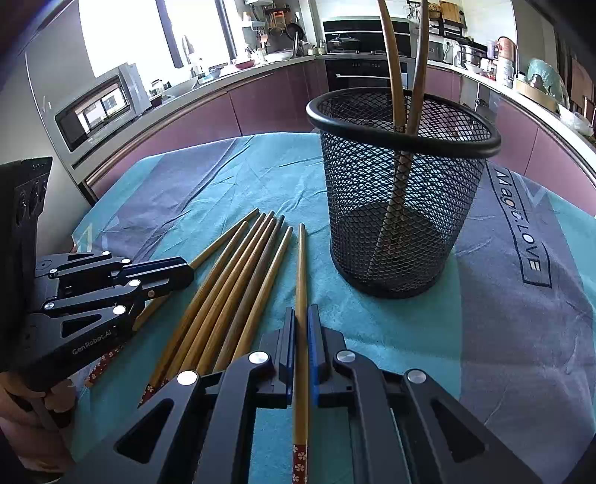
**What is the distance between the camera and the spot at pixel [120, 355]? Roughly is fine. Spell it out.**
twelve centimetres

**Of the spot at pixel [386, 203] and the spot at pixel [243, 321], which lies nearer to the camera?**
the spot at pixel [386, 203]

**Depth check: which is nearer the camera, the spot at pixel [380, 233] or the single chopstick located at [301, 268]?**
the spot at pixel [380, 233]

